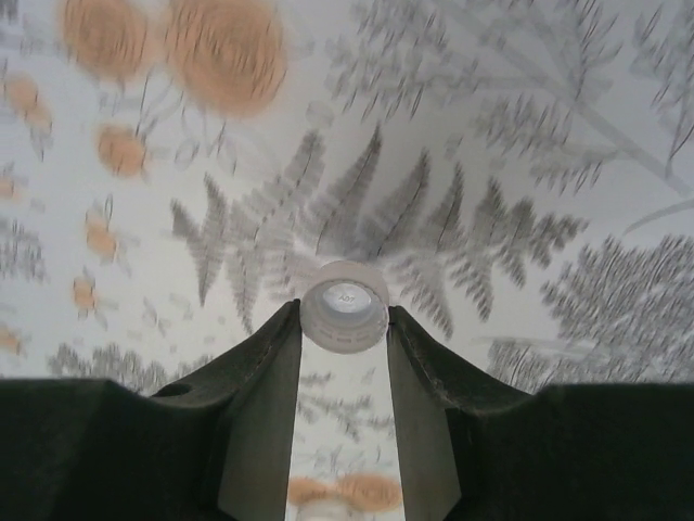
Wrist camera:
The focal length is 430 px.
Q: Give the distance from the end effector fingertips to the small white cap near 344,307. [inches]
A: About 0.7 in.
